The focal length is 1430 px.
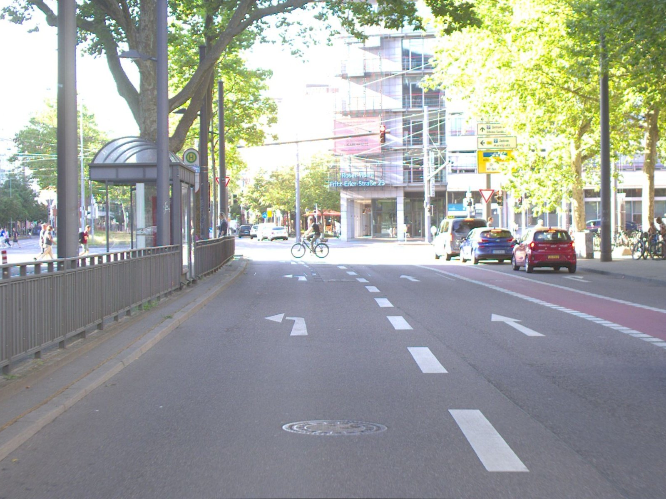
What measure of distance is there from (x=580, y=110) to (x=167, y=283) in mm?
42245

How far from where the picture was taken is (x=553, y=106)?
67.0m

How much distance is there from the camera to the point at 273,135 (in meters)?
57.0

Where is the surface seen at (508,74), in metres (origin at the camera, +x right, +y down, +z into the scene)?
(7.45, -7.41, 60.63)

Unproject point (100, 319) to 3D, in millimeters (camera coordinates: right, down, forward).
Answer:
(-2763, 828, 16973)

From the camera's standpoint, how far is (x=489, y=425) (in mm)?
11004

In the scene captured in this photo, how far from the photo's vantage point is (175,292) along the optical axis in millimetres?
25701

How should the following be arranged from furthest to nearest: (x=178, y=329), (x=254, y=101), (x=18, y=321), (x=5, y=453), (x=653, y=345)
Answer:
(x=254, y=101)
(x=178, y=329)
(x=653, y=345)
(x=18, y=321)
(x=5, y=453)

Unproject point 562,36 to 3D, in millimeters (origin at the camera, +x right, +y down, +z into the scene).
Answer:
(8857, -8163, 54931)

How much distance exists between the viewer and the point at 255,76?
57.3m

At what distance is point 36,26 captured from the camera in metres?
39.2

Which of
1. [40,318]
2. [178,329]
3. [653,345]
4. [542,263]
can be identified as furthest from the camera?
[542,263]

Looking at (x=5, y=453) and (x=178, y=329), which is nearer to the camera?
(x=5, y=453)

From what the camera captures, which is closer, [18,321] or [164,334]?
[18,321]

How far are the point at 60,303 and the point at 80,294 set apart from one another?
1191 millimetres

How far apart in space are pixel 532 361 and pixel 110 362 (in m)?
4.78

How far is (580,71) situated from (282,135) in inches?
480

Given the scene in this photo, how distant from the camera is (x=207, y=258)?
3316cm

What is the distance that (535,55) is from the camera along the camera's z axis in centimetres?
5915

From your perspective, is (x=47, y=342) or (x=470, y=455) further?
(x=47, y=342)

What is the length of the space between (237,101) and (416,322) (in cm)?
3652

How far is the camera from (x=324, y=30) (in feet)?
157

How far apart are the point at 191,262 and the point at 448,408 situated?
17.5m
